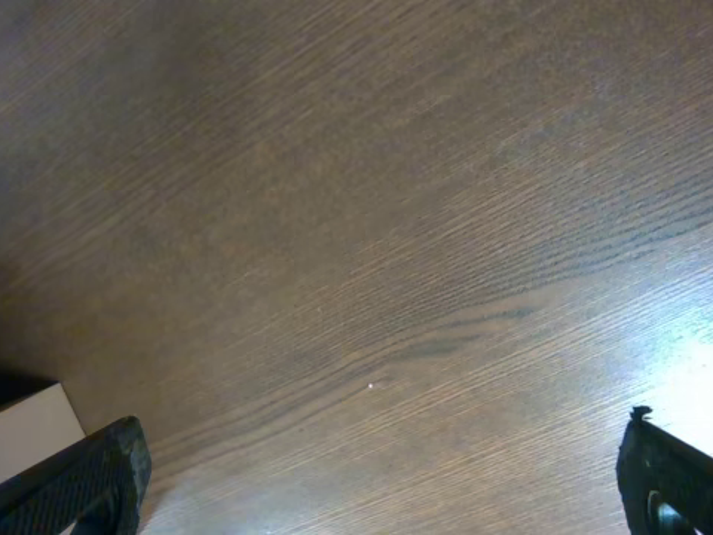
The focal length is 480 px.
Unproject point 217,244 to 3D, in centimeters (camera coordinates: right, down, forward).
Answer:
(-8.9, -1.5, 31.7)

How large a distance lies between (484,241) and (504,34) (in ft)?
0.379

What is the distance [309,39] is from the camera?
0.282 meters

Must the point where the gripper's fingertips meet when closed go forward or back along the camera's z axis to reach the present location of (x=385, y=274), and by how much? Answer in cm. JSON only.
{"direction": "forward", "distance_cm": 20.4}

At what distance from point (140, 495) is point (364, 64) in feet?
0.815

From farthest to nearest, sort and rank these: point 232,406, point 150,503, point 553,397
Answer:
1. point 150,503
2. point 232,406
3. point 553,397

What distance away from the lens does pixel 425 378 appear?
306mm

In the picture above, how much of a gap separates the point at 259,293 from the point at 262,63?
0.142m

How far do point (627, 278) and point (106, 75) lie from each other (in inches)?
13.49

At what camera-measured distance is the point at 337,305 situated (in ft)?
1.013

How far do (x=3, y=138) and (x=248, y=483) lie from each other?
0.946 ft

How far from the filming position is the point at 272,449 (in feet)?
1.109

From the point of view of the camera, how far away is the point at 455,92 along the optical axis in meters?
0.271

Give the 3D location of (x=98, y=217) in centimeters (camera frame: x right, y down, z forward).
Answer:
(-17.1, -3.3, 33.0)

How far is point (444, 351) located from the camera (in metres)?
0.301

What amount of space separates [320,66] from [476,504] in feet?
0.970

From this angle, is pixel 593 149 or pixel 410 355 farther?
pixel 410 355

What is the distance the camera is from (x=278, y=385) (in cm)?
32.8

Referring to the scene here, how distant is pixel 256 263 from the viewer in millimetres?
314

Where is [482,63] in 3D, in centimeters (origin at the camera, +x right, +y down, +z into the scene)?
(7.1, -11.5, 26.5)

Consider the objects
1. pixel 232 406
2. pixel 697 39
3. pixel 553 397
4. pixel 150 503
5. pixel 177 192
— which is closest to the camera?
pixel 697 39

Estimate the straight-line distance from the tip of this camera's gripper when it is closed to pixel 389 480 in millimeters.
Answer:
256

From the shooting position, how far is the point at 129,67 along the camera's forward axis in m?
0.307

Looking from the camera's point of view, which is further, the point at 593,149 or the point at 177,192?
the point at 177,192

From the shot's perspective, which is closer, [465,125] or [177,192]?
[465,125]

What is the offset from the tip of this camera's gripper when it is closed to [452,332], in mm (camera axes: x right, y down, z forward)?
(54, 6, 203)

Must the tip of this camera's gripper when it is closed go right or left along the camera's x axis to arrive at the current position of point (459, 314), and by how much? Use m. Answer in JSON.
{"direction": "right", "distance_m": 0.058}
